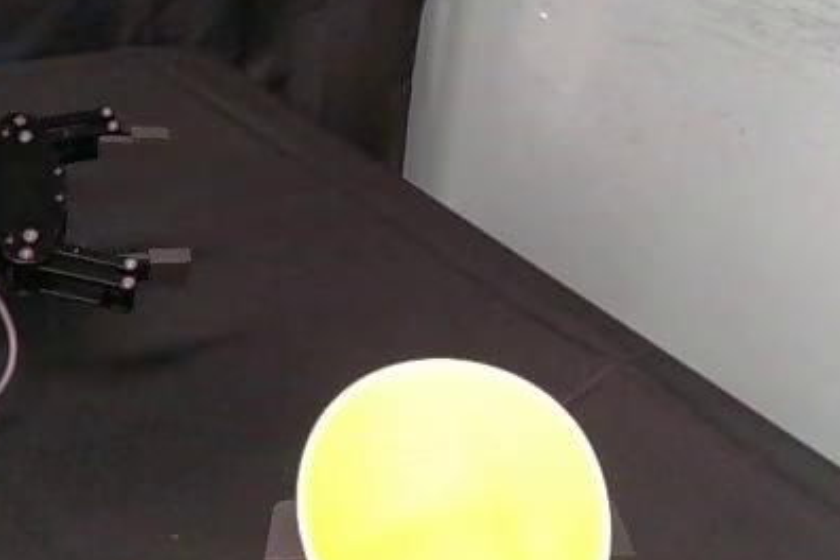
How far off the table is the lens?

It's 30 centimeters up.

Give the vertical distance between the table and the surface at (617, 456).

It's 0 centimeters up.

